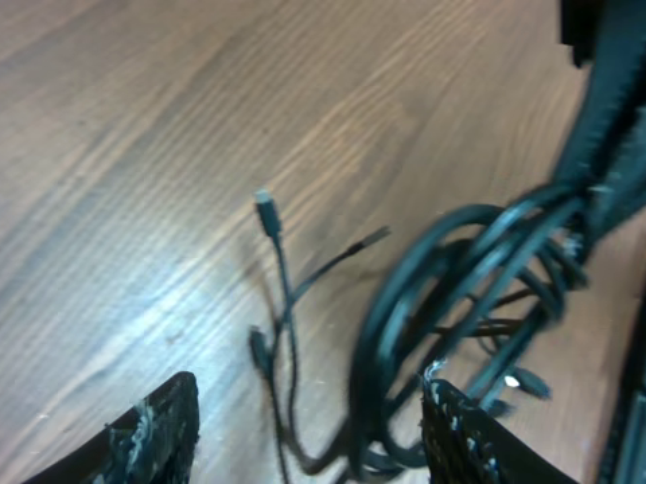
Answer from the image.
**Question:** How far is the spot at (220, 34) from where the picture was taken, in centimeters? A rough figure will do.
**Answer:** Around 41 cm.

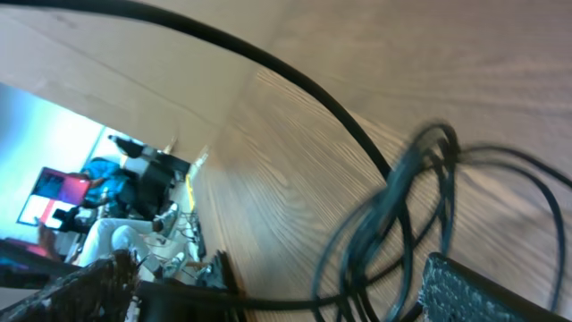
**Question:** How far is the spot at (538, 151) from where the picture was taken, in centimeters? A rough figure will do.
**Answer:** Around 25 cm.

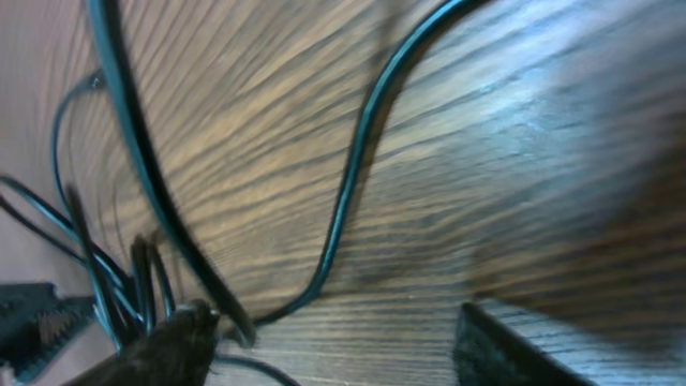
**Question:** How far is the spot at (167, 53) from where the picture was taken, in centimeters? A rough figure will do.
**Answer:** Around 17 cm.

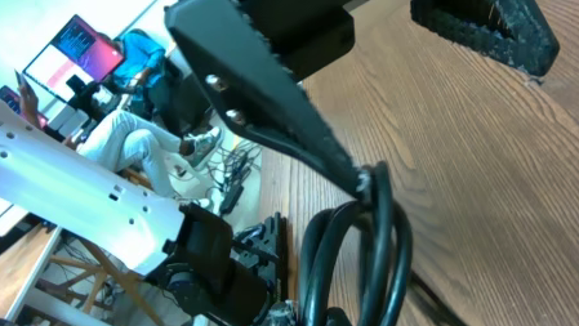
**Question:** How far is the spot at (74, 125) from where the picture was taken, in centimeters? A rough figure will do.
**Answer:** Around 229 cm.

